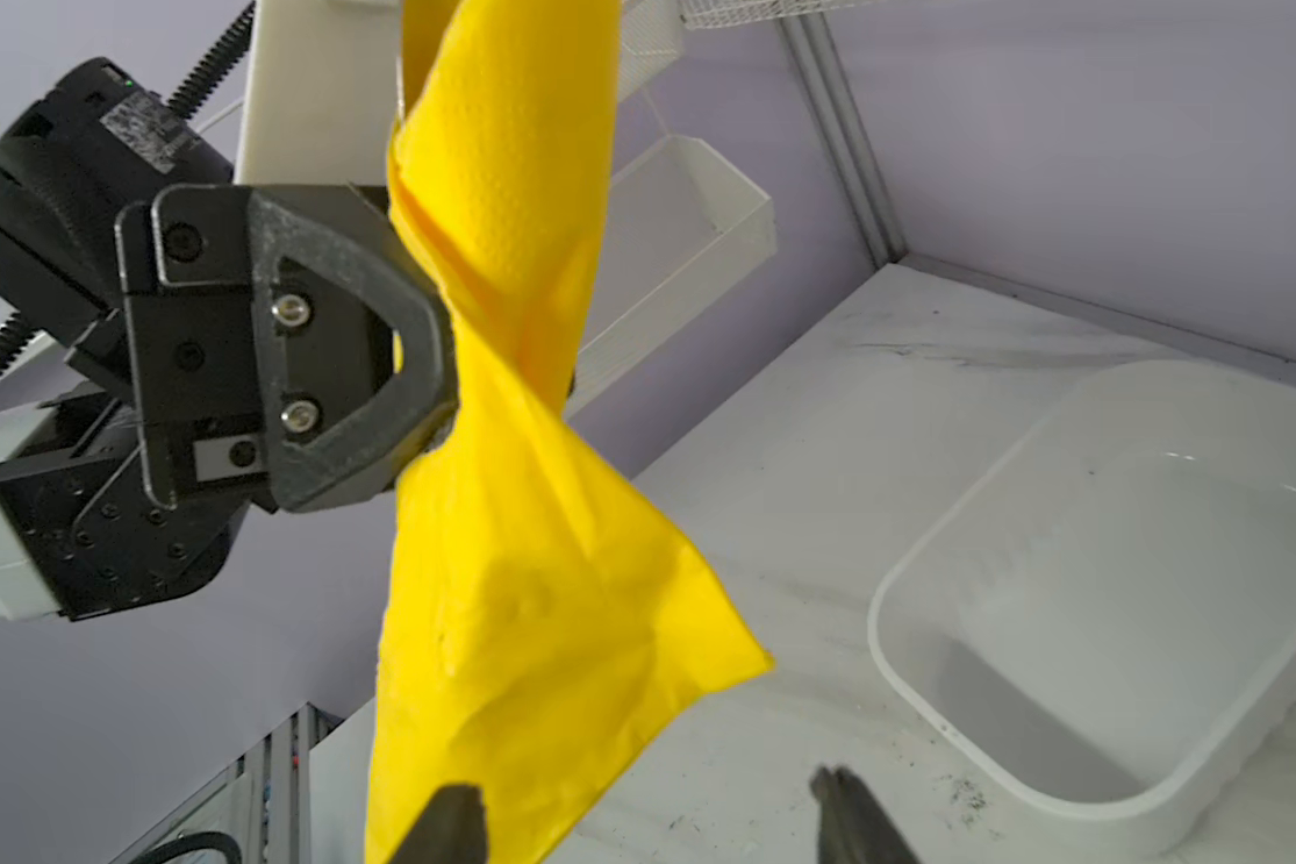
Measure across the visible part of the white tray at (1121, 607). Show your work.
Real size: about 24.2 cm
Edges: (984, 767), (1295, 389)
Apparent size = sqrt((1295 - 984)^2 + (767 - 389)^2) = 489 px
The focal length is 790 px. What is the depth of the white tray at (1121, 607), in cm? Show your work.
Depth = focal length * real size / apparent size = 790 * 24.2 / 489 = 39.1 cm
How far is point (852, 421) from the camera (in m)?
0.658
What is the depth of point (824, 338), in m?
0.762
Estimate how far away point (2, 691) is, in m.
0.656
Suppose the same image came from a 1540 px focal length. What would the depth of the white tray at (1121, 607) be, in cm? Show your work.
Depth = focal length * real size / apparent size = 1540 * 24.2 / 489 = 76.2 cm
